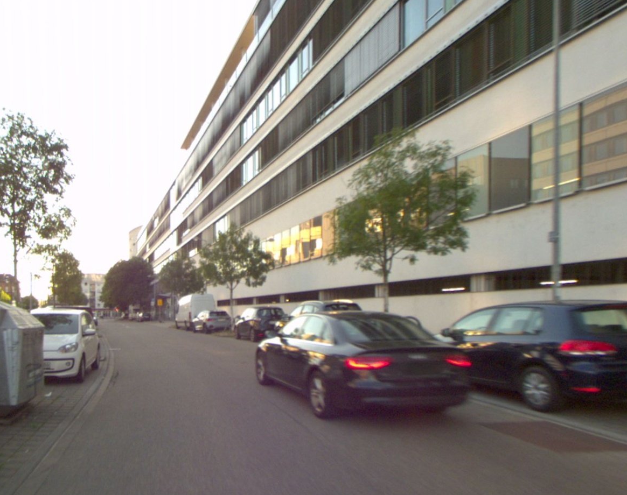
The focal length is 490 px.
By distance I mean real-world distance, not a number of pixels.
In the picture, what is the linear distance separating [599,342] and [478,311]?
10.0 metres

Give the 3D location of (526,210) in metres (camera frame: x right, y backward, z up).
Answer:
(5.48, -15.85, 0.86)

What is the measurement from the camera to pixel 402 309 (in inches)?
805

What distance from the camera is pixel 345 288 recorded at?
85.0 feet

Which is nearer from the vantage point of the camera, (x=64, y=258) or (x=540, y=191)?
(x=540, y=191)

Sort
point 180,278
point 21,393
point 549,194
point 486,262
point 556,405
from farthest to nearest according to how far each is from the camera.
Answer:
point 180,278 > point 486,262 > point 549,194 > point 556,405 > point 21,393

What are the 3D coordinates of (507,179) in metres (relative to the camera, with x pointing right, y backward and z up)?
(5.12, -16.37, 1.76)

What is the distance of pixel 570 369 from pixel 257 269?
20249mm

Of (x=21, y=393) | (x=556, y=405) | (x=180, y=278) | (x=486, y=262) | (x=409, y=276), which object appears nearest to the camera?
(x=21, y=393)

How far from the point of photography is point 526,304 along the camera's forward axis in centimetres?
1550

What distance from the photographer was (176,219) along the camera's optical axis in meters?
70.1

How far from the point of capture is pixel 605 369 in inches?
268

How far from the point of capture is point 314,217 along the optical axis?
2775cm

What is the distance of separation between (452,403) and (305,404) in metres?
2.07

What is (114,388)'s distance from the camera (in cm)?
898

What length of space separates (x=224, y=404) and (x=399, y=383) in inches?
144

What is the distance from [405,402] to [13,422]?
4878mm

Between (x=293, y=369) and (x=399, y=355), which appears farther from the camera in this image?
(x=293, y=369)

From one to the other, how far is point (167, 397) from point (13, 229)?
22.7ft

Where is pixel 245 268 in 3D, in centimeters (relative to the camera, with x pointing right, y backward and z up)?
(-406, -2864, -120)

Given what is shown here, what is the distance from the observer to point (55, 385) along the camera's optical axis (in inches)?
350

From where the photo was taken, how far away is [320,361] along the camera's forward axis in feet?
21.6

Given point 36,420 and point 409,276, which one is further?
point 409,276
